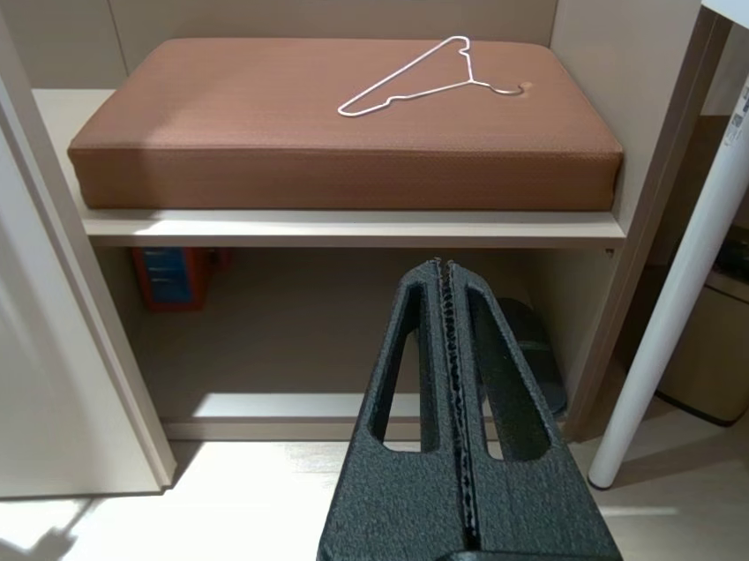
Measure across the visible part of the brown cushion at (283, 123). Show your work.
True span ≈ 65.8 cm
Edge pixels: (87, 122), (604, 125)
Span in pixels = √((604 − 87)² + (125 − 122)²) = 517 px
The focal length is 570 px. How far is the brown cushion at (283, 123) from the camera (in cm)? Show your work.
Distance from the camera = focal length × true span / span in pixels = 570 × 65.8 / 517 = 72.5 cm
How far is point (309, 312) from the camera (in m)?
1.111
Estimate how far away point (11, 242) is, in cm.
59.0
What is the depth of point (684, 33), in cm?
54.7
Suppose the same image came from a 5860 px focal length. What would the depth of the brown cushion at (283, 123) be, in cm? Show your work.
Distance from the camera = focal length × true span / span in pixels = 5860 × 65.8 / 517 = 745.8 cm
